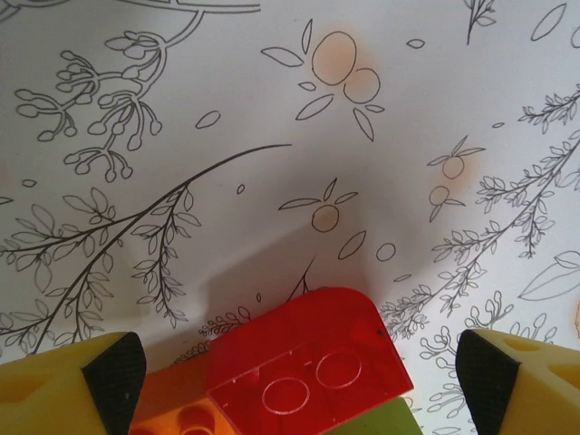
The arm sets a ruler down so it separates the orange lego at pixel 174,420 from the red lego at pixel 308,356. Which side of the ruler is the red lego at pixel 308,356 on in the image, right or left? Right.
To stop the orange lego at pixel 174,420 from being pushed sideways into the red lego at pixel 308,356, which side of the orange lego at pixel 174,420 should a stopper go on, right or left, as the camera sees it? Right.
